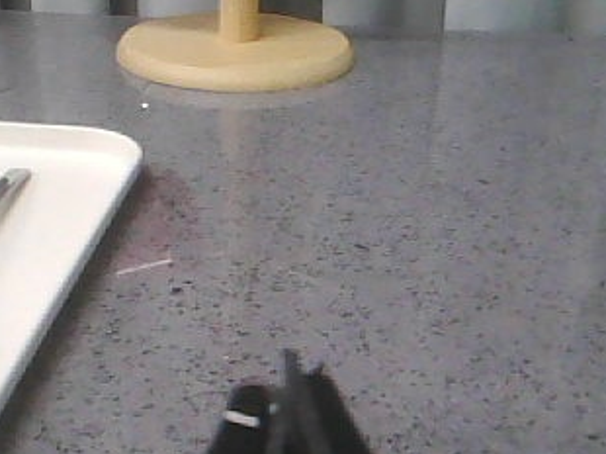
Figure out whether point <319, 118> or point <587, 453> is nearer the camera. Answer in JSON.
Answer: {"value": "point <587, 453>"}
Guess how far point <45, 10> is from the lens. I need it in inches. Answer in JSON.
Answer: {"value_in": 27.8}
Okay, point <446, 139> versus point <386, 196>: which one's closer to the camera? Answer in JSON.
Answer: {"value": "point <386, 196>"}
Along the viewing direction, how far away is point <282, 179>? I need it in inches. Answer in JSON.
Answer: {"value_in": 17.0}
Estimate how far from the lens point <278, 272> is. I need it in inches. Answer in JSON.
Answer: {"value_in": 13.8}
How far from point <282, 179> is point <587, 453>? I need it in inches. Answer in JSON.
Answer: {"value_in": 8.0}
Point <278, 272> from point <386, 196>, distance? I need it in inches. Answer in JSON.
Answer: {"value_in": 3.4}
